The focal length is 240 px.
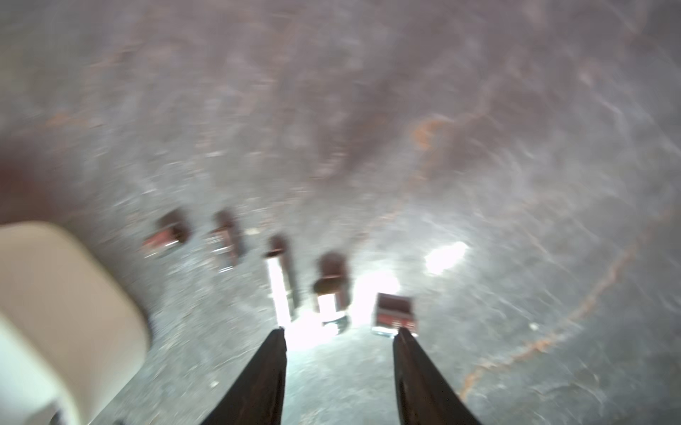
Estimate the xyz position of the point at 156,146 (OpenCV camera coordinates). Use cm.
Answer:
(-12.5, -4.1, 16.7)

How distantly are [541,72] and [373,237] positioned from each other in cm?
12.3

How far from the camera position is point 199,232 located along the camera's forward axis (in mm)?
177

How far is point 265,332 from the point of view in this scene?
0.614 ft

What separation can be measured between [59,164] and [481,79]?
0.979ft

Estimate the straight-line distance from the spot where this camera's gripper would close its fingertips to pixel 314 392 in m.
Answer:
0.13

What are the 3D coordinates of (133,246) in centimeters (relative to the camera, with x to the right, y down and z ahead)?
(-16.1, 2.8, 18.9)

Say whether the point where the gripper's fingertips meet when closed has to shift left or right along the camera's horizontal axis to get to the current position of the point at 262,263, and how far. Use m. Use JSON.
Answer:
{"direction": "left", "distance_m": 0.055}

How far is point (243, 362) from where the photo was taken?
0.647ft

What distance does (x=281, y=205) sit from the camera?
0.16 m

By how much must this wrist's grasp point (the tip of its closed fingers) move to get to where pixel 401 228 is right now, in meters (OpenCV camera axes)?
(0.041, -0.039, 0.058)

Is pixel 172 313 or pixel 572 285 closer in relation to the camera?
pixel 572 285

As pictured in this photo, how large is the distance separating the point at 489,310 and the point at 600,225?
0.08 metres

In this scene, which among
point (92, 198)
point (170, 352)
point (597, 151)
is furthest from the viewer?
point (170, 352)

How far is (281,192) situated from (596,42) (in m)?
0.18

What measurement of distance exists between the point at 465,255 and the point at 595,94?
0.10 meters

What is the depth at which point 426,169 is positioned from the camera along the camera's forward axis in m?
0.14

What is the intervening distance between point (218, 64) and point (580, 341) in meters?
0.28

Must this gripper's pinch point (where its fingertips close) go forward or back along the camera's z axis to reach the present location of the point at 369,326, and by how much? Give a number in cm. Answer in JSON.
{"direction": "forward", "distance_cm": 7.7}

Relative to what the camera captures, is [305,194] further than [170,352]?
No

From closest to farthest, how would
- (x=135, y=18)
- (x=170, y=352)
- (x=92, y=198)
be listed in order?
(x=135, y=18), (x=92, y=198), (x=170, y=352)

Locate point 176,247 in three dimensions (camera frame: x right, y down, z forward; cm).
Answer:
(-11.7, 2.7, 17.5)

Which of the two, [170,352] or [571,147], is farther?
[170,352]

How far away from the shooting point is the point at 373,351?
0.577 ft

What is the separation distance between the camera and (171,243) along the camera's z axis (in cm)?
16.4

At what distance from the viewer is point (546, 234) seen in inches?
5.56

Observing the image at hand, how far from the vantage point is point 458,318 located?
0.16 m
